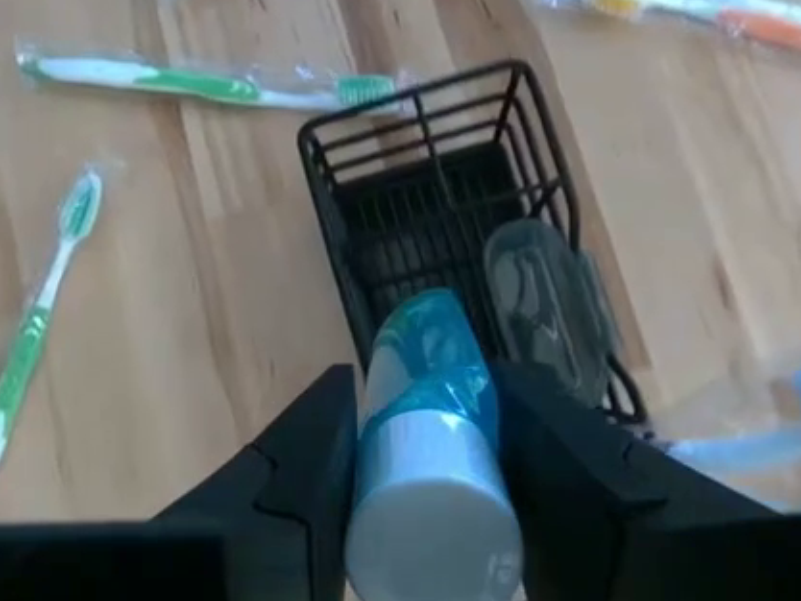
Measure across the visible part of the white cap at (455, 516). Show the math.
Real size ≈ 1.9 cm
Edges: (352, 516), (513, 516)
Size in the image = 513 − 352 = 161 px
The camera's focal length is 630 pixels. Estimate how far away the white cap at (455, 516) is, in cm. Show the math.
Distance = focal length × real size ÷ size in the image = 630 × 1.9 ÷ 161 = 7.4 cm
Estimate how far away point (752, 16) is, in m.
0.279
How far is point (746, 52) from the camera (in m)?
0.283
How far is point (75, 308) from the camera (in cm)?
29.2
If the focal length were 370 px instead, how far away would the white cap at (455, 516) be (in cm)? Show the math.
Distance = focal length × real size ÷ size in the image = 370 × 1.9 ÷ 161 = 4.4 cm
